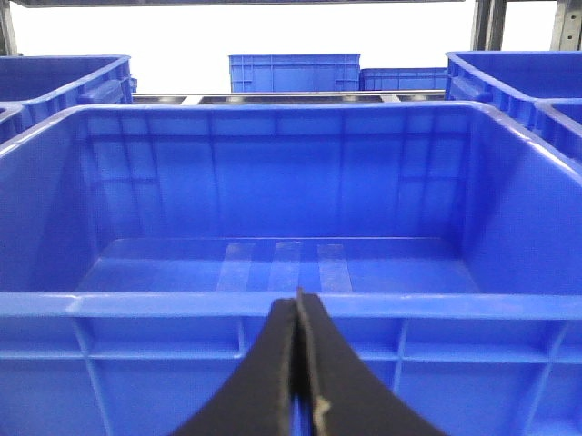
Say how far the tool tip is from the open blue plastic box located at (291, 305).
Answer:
approx. 0.5 in
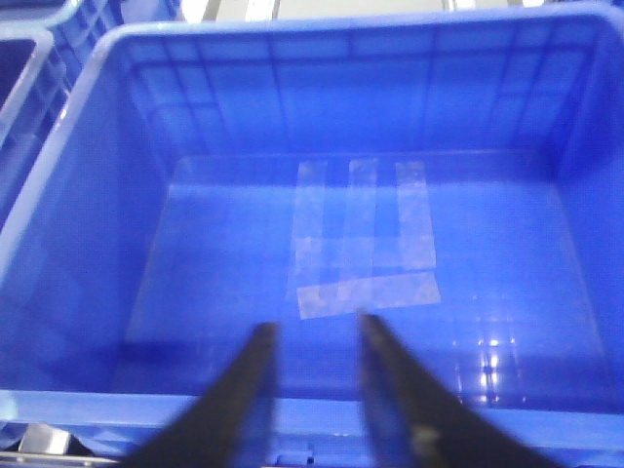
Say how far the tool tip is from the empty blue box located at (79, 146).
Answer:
approx. 12.1 in
